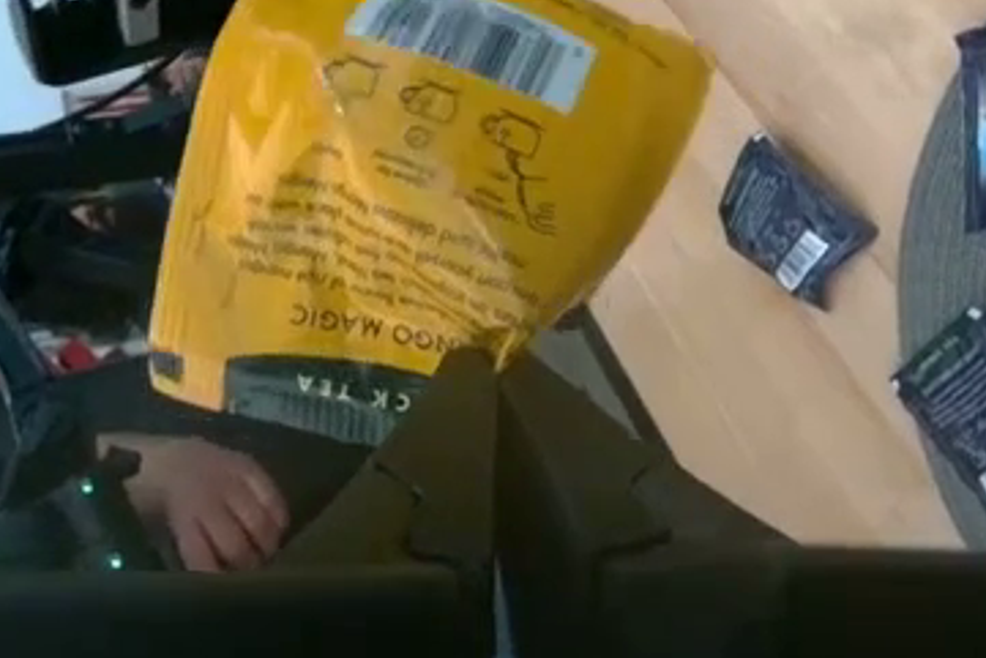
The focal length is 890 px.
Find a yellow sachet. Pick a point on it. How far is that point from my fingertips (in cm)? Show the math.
Where the fingertips would meet: at (487, 388), depth: about 10.9 cm
Yellow sachet: at (443, 124), depth: about 10.9 cm
Forward = object depth - fingertip depth = 10.9 - 10.9 = 0.0 cm
Right of the fingertips: about -0.5 cm
Down from the fingertips: about -3.2 cm
Distance = sqrt(forward^2 + right^2 + down^2) = sqrt(0.0^2 + (-0.5)^2 + (-3.2)^2) = 3.2 cm
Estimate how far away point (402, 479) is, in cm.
7.1
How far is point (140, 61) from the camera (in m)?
0.224
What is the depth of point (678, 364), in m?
0.511
